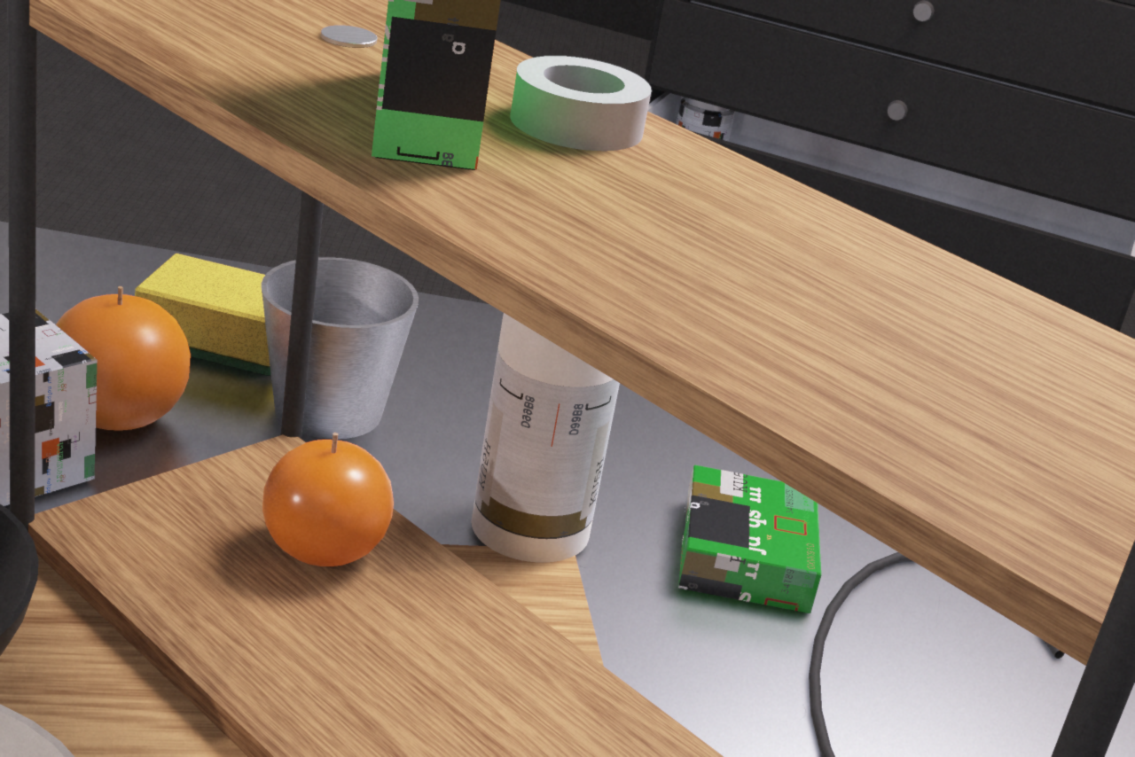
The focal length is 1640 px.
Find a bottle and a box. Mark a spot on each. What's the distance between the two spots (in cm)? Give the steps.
Bottle: at (541, 448), depth ~ 83.0 cm
Box: at (750, 540), depth ~ 86.9 cm
Difference in the image plane ~ 12.1 cm
Depth difference = 86.9 - 83.0 = 3.9 cm
Total distance = sqrt(difference in the image plane**2 + depth difference**2) = sqrt(12.1**2 + 3.9**2) = 12.7 cm
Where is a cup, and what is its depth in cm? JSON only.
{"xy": [338, 351], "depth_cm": 90.4}
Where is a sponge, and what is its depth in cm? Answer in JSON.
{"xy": [214, 310], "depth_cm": 98.1}
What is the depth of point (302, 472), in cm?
78.1
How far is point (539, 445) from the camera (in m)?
0.83
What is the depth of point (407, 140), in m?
0.58
